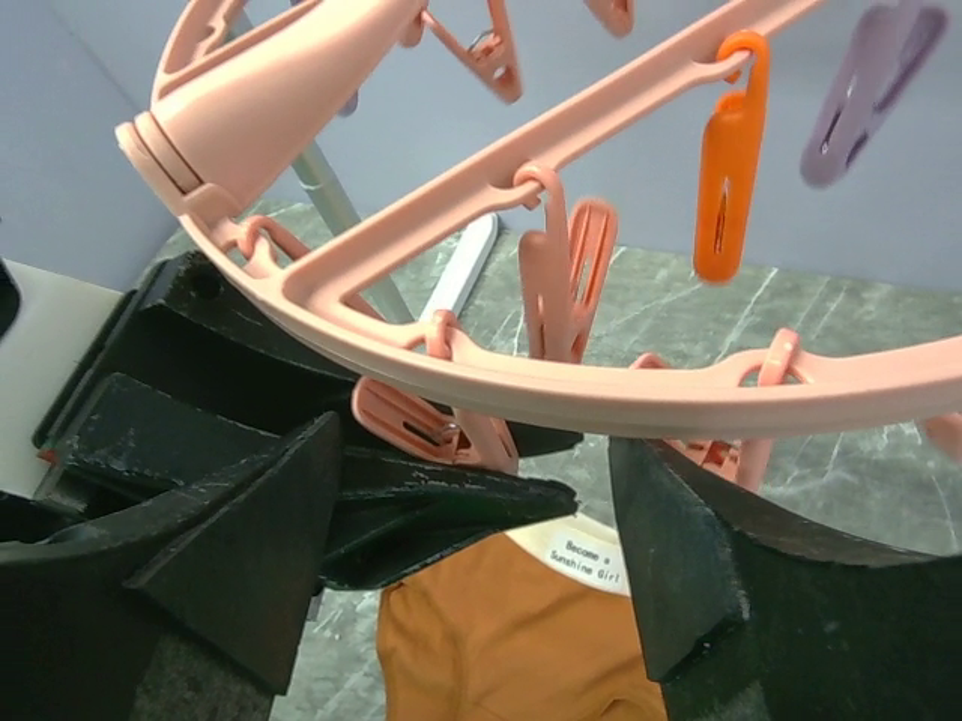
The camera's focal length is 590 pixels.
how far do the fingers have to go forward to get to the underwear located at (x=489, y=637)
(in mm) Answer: 42 millimetres or so.
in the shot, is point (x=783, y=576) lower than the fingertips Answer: Yes.
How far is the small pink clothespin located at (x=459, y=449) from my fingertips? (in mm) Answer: My estimate: 15 millimetres.
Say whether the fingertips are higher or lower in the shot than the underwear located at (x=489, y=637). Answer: The fingertips are higher in the shot.
